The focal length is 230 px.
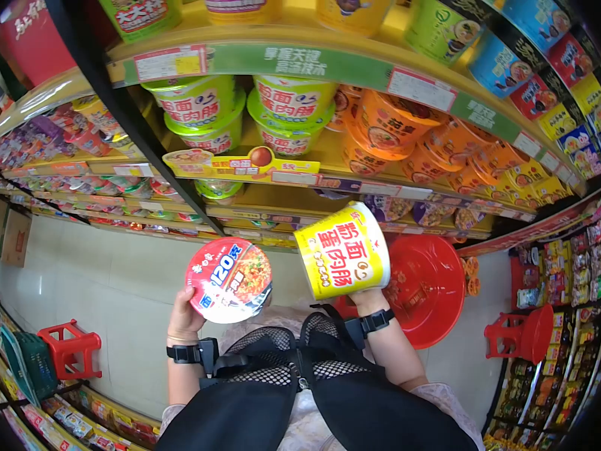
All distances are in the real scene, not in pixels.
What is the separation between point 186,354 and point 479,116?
58.6cm

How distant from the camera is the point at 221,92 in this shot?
26.5 centimetres

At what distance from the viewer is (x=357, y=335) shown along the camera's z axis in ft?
1.31

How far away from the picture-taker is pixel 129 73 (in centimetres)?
17.2

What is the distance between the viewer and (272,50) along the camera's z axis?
0.581ft

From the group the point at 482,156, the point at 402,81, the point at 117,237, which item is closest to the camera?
the point at 402,81

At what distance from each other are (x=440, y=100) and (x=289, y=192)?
502 mm

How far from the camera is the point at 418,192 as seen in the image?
18.51 inches

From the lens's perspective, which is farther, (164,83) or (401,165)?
(401,165)

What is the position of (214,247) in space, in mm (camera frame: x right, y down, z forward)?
(-147, 38, 378)

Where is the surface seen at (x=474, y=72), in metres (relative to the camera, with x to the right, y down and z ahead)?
(0.242, -0.203, 0.192)

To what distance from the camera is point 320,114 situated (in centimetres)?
33.3

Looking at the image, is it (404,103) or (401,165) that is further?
(401,165)

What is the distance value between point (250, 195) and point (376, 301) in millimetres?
460

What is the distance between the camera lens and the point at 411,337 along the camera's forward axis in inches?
34.63

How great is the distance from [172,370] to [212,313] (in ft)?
0.51

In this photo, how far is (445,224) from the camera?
74.3 cm

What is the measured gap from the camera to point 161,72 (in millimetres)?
182

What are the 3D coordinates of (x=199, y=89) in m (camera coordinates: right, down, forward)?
(-0.124, -0.169, 0.231)

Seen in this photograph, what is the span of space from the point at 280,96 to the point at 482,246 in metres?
1.29

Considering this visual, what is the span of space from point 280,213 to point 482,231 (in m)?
0.88

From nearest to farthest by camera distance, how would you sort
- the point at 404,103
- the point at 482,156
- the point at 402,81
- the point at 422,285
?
1. the point at 402,81
2. the point at 404,103
3. the point at 482,156
4. the point at 422,285

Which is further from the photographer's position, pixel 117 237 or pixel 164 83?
pixel 117 237
